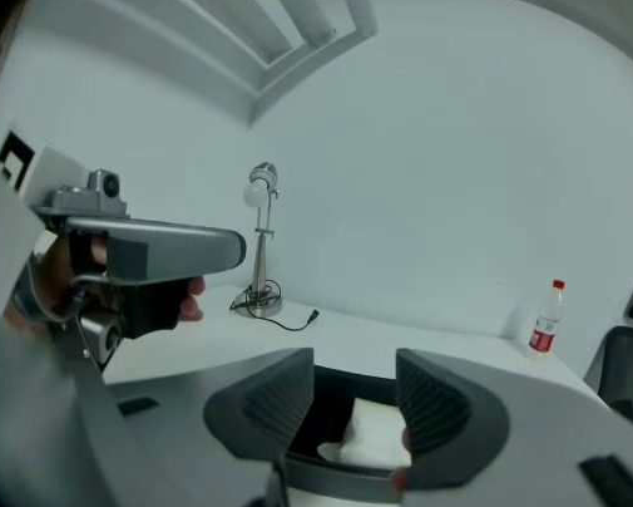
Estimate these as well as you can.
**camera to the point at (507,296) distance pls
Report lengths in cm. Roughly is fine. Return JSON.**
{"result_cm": 38}

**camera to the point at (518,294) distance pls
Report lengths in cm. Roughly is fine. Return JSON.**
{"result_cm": 37}

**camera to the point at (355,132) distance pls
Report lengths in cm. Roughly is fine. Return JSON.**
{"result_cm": 55}

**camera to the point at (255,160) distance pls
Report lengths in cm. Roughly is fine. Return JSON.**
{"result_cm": 74}

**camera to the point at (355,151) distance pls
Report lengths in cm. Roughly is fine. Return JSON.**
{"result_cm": 56}

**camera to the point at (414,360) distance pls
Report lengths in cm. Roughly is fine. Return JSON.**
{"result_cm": 9}

